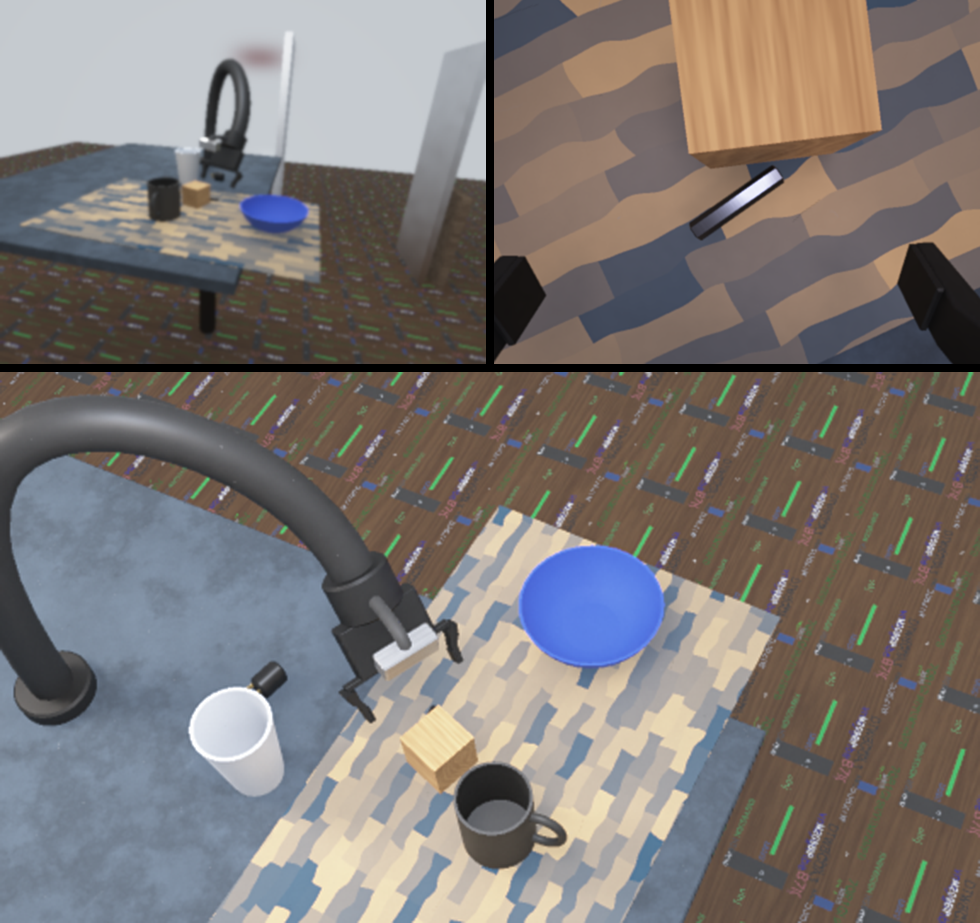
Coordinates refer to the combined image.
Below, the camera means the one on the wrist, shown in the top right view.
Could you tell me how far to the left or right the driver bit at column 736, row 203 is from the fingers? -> right by 0.3 centimetres
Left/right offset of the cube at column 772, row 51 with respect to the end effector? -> right by 1.6 centimetres
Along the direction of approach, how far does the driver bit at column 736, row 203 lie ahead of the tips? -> 4.6 centimetres
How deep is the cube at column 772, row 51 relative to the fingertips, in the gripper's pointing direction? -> 3.0 centimetres
